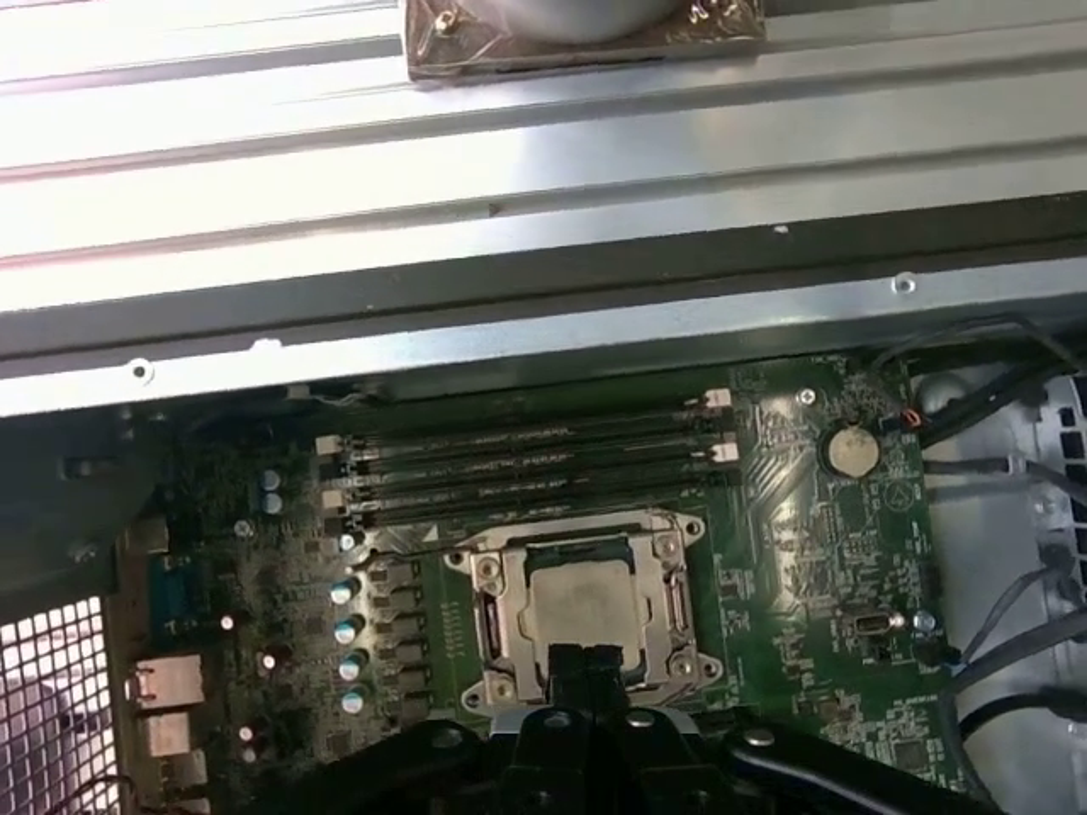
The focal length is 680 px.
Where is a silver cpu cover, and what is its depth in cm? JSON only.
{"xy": [598, 578], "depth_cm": 25.7}
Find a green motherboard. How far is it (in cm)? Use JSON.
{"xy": [333, 527], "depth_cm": 24.7}
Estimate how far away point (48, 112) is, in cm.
29.6
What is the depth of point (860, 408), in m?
0.270
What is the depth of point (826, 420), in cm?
27.0
